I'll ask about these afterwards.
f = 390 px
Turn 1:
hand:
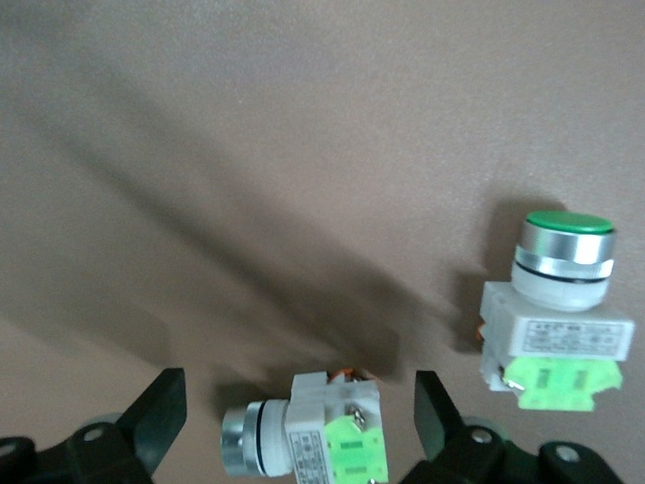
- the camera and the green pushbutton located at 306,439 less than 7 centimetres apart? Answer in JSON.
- {"value": false}
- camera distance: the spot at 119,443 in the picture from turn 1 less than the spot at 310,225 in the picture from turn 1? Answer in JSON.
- {"value": true}
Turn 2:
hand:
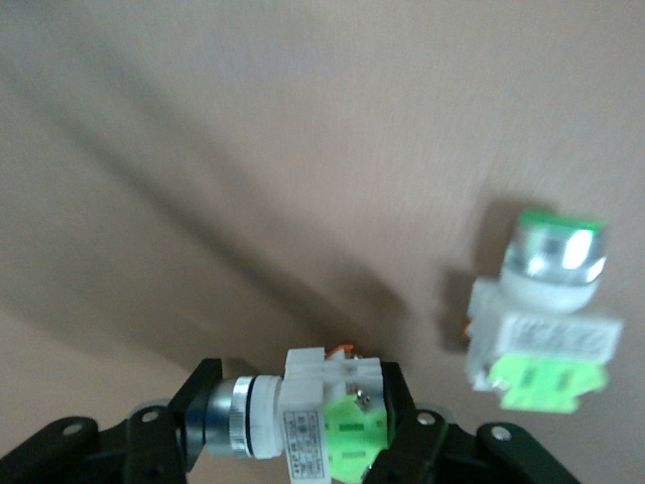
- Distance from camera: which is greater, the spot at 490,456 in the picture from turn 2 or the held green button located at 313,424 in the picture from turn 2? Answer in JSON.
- {"value": "held green button located at 313,424 in the picture from turn 2"}
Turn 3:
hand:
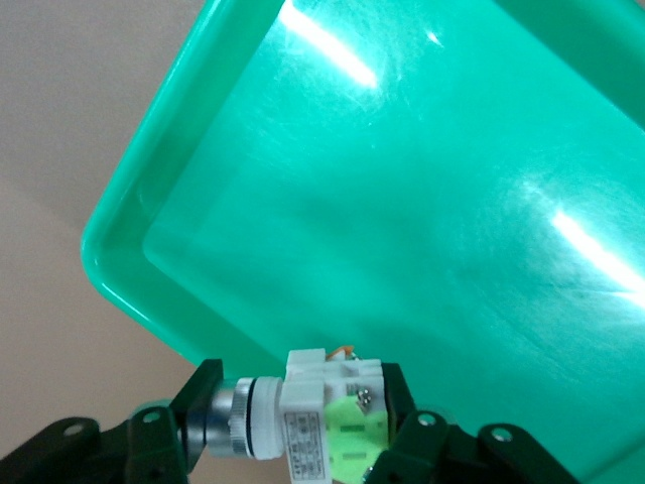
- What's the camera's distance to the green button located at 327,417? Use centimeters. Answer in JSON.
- {"value_cm": 12.4}
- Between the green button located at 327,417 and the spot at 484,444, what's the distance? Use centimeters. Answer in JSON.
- {"value_cm": 4.7}
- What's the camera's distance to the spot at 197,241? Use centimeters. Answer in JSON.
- {"value_cm": 22.5}
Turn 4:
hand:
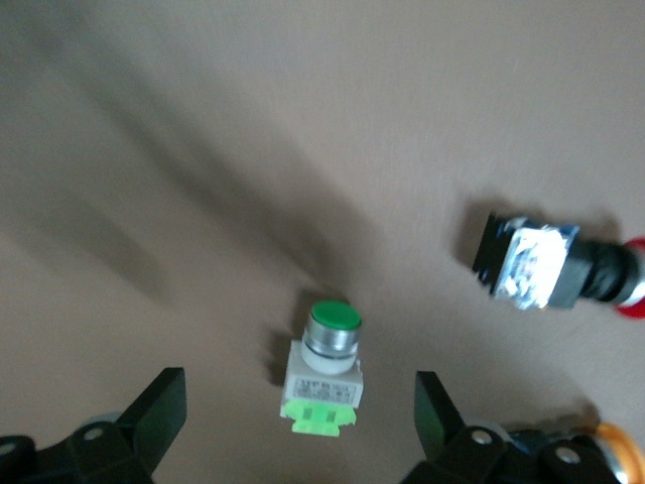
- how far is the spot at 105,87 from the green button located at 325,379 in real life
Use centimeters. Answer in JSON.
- {"value_cm": 16.1}
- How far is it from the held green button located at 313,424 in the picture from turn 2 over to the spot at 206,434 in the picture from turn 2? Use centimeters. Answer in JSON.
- {"value_cm": 3.8}
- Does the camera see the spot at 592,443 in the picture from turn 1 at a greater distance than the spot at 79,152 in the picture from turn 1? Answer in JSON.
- {"value": true}
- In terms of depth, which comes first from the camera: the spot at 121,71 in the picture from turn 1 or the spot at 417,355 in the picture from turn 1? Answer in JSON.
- {"value": "spot at 121,71 in the picture from turn 1"}
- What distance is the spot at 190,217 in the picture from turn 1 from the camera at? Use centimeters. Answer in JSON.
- {"value_cm": 14.5}
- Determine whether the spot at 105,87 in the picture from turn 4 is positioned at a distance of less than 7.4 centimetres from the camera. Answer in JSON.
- {"value": false}
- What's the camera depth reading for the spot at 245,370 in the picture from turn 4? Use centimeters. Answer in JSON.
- {"value_cm": 21.5}
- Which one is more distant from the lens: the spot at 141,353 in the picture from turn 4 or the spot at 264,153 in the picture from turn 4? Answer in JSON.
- {"value": "spot at 141,353 in the picture from turn 4"}
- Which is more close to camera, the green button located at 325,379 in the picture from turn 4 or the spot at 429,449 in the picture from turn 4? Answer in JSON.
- {"value": "spot at 429,449 in the picture from turn 4"}
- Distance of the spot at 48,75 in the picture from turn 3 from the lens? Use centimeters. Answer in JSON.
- {"value_cm": 21.0}
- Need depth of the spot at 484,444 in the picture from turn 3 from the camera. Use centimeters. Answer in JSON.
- {"value_cm": 10.4}
